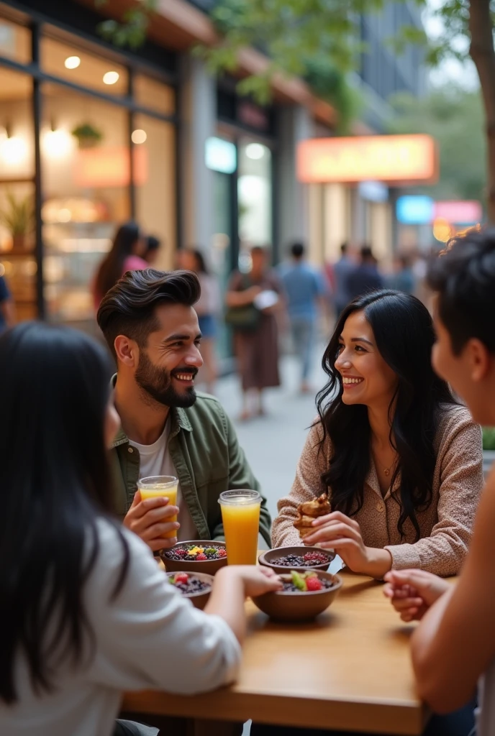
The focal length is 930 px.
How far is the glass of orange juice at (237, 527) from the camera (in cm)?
252.1
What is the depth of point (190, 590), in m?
2.174
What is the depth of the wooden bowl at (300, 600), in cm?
218.0
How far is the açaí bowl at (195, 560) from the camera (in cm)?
245.5
